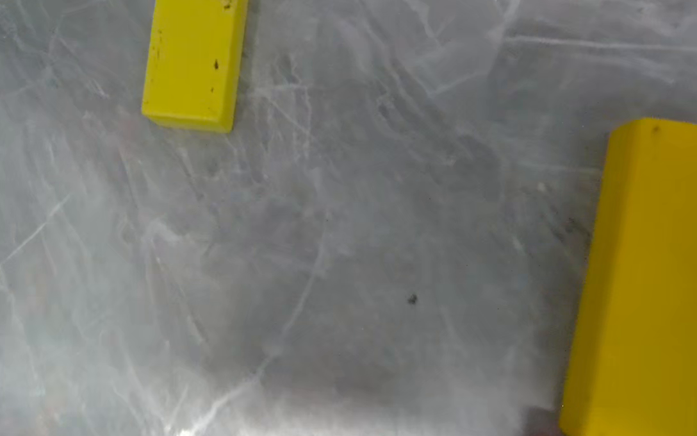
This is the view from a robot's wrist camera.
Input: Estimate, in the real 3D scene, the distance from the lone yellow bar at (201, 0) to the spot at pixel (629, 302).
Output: Approx. 6.1 in.
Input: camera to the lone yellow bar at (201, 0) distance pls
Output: Approx. 5.5 in.
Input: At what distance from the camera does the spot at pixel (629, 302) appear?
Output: Approx. 5.5 in.
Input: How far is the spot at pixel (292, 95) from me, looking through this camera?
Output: Approx. 6.1 in.
